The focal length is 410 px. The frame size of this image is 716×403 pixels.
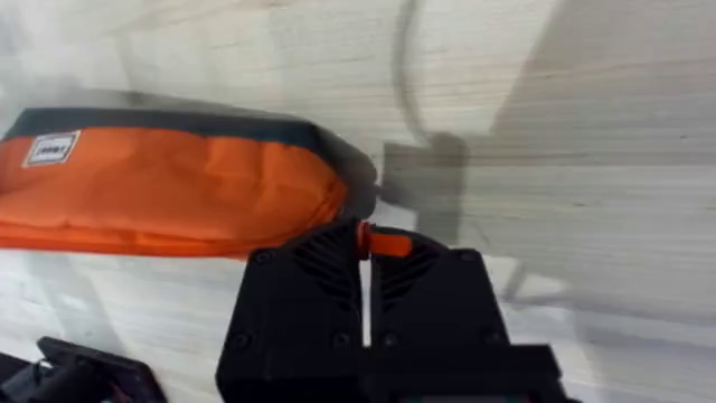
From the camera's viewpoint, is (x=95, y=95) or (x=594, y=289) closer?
(x=594, y=289)

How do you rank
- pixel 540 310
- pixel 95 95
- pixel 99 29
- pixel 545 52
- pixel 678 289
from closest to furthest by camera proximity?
pixel 545 52 < pixel 678 289 < pixel 540 310 < pixel 99 29 < pixel 95 95

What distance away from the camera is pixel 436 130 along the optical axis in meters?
0.214

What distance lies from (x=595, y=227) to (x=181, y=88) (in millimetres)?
256

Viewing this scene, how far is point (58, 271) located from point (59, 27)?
11.03 inches

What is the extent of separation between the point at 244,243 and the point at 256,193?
2.7 cm

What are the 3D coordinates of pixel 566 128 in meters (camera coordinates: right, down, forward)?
(0.095, -0.031, 0.191)

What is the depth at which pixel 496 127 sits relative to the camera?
20.3 cm

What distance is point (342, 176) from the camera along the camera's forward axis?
9.80 inches

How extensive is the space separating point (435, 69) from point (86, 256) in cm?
38.9

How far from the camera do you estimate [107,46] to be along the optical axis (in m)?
0.271

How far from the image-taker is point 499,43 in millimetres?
185

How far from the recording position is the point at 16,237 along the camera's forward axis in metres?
0.210

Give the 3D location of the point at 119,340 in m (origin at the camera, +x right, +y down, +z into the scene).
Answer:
(-0.276, 0.165, 0.462)

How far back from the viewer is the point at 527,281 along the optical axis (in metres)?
0.235

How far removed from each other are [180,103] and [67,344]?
16.88 inches

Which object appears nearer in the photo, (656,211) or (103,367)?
(656,211)

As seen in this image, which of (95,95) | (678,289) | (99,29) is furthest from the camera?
(95,95)

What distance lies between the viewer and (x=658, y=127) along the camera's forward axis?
0.581 feet

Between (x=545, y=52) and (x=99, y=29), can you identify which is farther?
(x=99, y=29)

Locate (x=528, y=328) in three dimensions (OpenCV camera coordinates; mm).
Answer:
(101, 81, 250)

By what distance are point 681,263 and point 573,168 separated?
2.79 inches

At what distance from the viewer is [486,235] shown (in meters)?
0.231
